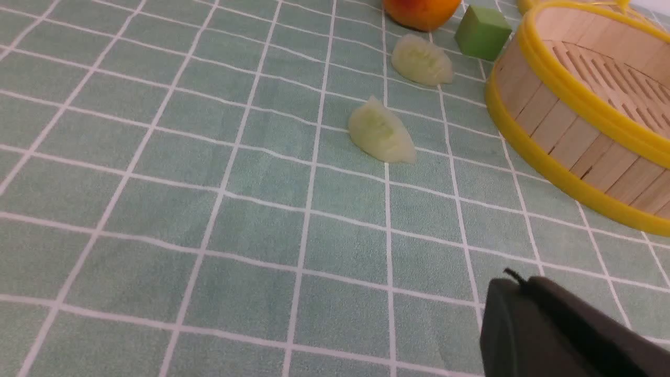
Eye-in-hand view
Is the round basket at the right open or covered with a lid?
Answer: Open
How far away does the dumpling near 381,134 sit from the point where this was shot in cm? Tell me briefly.
Answer: About 31.1 centimetres.
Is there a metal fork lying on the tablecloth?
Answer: No
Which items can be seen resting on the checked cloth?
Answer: Two pale dumpling-shaped items, a green block, an orange round object and a round steamer basket
Point 409,176 is how far from the camera in cm? Answer in a sentence.
Answer: Its depth is about 30.9 centimetres.
Depth ordering question: the steamer near 580,112 in front of the green cube near 482,32 relative to the camera? (Y/N)
Answer: Y.
